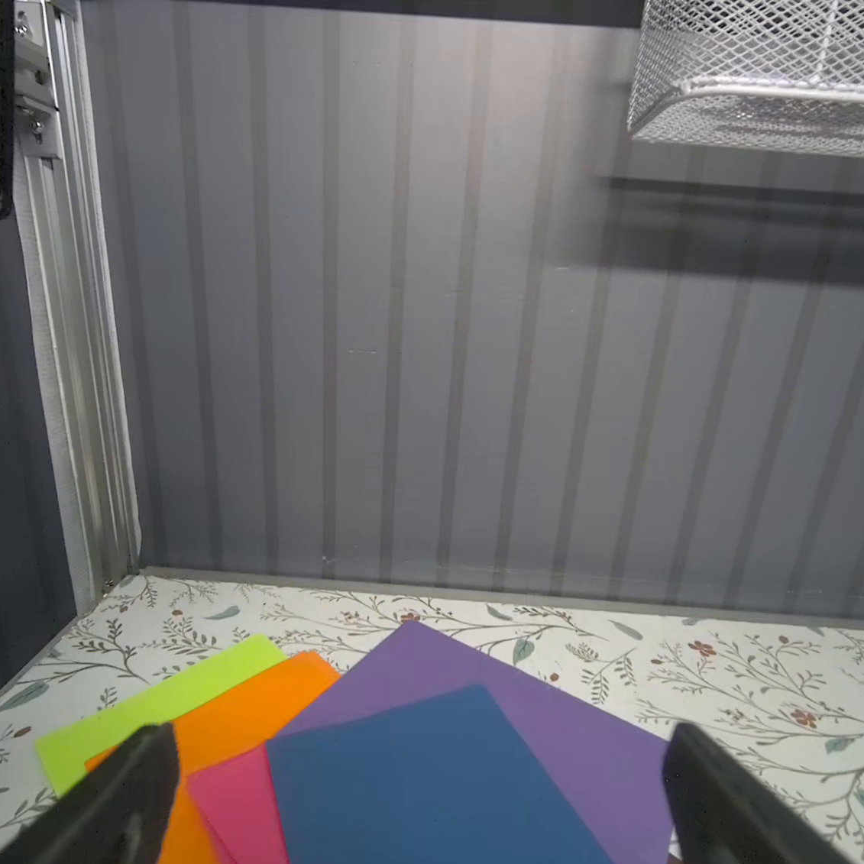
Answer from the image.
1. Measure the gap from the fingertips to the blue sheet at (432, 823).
22.0 cm
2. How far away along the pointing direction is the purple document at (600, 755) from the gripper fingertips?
14.4 cm
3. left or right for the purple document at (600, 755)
Right
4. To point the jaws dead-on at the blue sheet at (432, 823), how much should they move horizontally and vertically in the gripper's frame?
1.0 cm to the right / 19.6 cm down
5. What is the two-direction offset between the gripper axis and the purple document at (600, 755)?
11.6 cm to the right / 21.1 cm down
